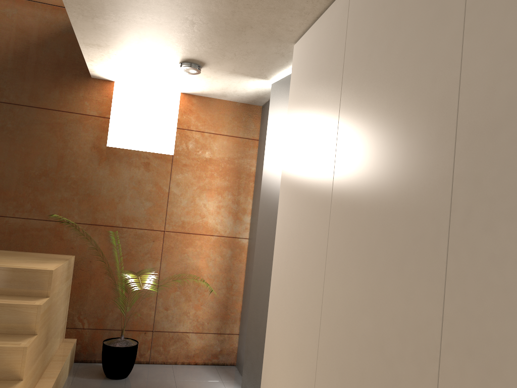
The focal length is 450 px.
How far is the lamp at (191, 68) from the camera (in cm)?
346.2
